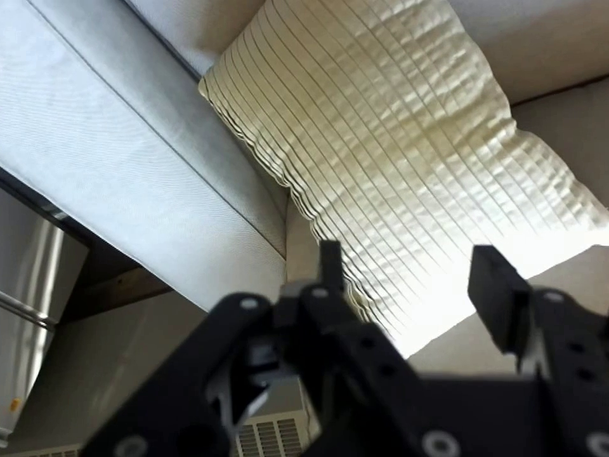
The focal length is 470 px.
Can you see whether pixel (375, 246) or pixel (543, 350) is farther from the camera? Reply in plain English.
Pixel (375, 246), I'd say.
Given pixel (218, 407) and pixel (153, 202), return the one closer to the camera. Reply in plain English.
The closer one is pixel (218, 407).
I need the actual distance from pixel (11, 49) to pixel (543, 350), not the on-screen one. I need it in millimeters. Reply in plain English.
Estimated: 548 millimetres.
